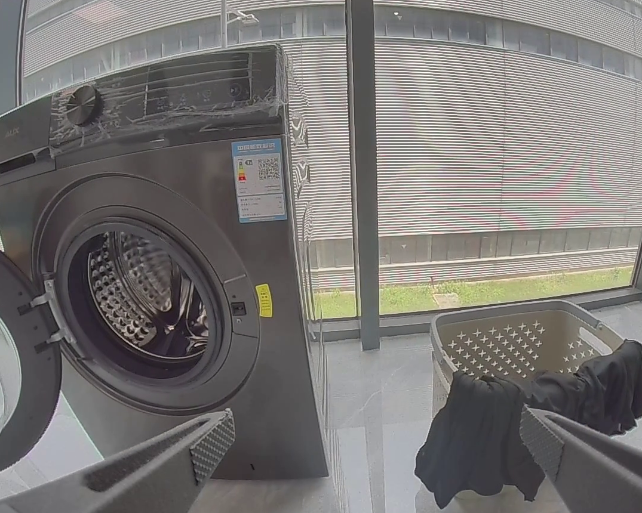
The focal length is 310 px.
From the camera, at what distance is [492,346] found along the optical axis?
63.3cm

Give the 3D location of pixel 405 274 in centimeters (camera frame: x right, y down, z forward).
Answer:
(32.5, 6.9, 116.3)

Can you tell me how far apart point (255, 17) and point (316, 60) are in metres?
0.263

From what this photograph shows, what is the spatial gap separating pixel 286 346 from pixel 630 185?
5.338ft

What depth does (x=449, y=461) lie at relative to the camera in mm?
418

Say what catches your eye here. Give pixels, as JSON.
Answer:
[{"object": "drum", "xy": [137, 295]}]

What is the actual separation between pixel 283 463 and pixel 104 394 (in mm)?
397

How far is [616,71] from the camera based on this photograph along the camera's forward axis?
2.694 feet

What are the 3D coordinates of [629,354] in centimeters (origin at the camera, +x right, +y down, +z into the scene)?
(52.8, 17.4, 36.3)

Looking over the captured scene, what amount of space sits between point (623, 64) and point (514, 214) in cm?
89.3

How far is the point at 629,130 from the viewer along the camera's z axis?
90.3 cm

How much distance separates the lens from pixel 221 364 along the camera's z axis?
1.687 feet

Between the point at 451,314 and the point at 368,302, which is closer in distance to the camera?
the point at 451,314

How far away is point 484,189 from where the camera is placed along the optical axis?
1.036 meters

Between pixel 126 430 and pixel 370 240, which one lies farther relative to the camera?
pixel 370 240

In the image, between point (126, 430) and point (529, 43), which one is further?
point (529, 43)

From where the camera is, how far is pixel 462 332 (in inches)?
24.42

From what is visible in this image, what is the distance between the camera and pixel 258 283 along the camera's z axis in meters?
0.456
